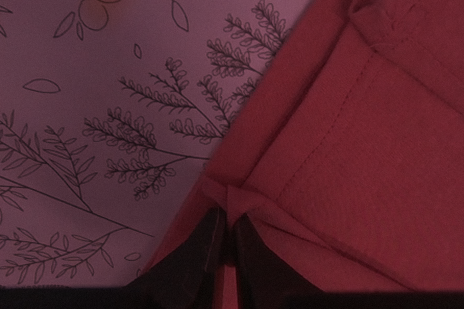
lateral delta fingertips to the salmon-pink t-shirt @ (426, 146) right by 74 millimeters
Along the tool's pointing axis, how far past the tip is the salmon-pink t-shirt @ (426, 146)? ~22 millimeters
